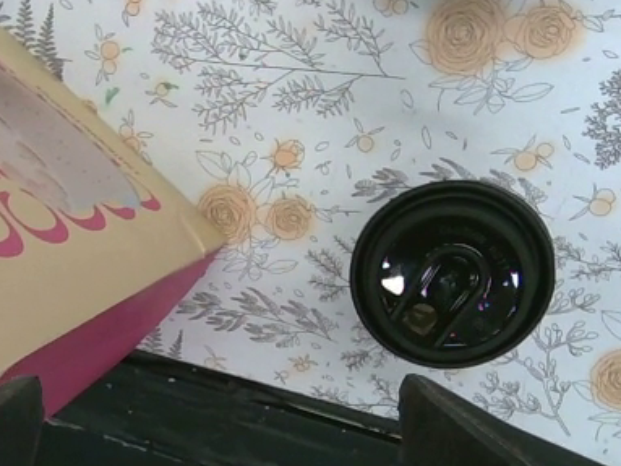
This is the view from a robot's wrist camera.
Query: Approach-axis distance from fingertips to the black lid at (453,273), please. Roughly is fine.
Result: ~11 cm
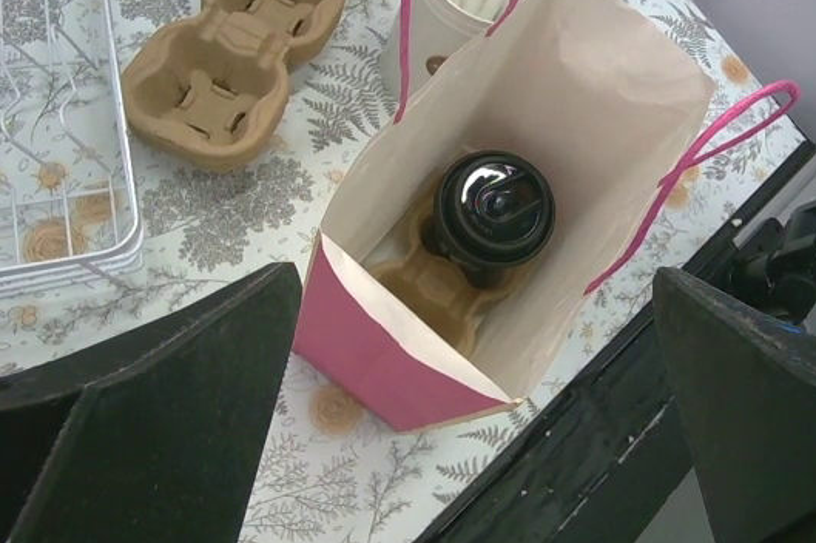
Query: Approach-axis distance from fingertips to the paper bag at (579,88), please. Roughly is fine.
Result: ~22 cm
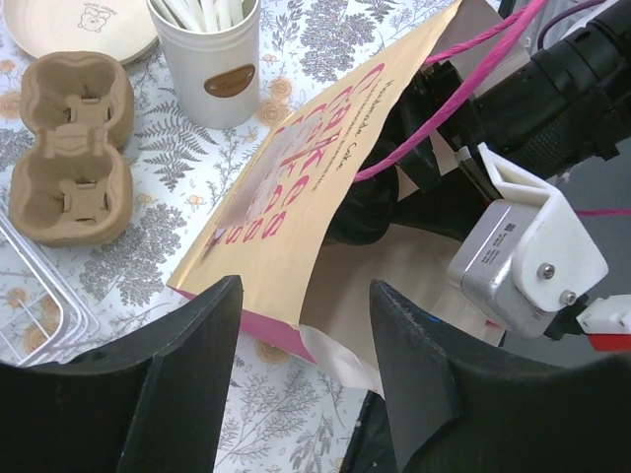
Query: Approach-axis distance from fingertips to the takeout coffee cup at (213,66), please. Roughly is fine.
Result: ~29 cm
